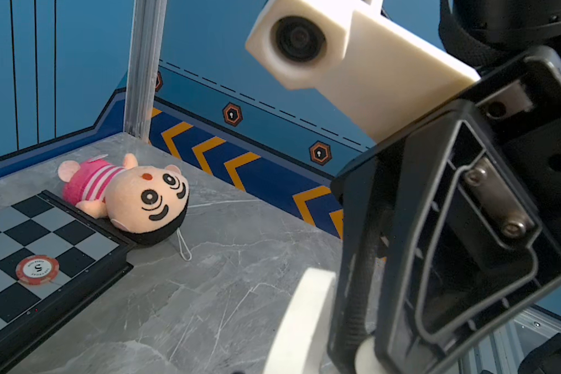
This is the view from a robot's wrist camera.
- length (the plush doll) (centimeters): 18.4
- measured depth of the plush doll (centimeters): 49.1
- viewer distance to the red chip (centimeters): 39.9
